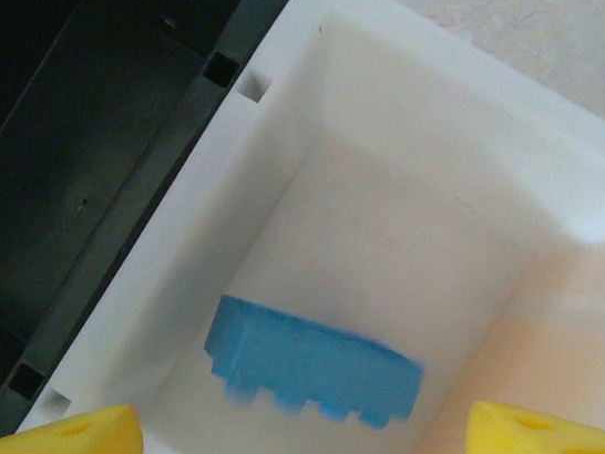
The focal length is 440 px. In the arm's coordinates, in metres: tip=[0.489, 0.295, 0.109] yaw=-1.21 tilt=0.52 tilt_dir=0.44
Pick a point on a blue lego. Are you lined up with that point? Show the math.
Blue lego: pixel (259, 347)
Where the gripper would land: (307, 383)
Gap right in the image ≈ -0.015 m
Gap up in the image ≈ 0.012 m
Image right, in the arm's axes = (cos(yaw), sin(yaw)) = (cos(-1.21), sin(-1.21)) = (0.353, -0.936)
Image up, in the arm's axes = (-sin(yaw), cos(yaw)) = (0.936, 0.353)
Move = gap right · image right + gap up · image up = -0.015 · (0.353, -0.936) + 0.012 · (0.936, 0.353) = (0.006, 0.018) m
New position = tip + move = (0.489, 0.295) + (0.006, 0.018) = (0.495, 0.313) m
Length of the move = √(0.006² + 0.018²) = 0.019 m
Lined up (within 0.02 m)? 0.019 < 0.02, so yes
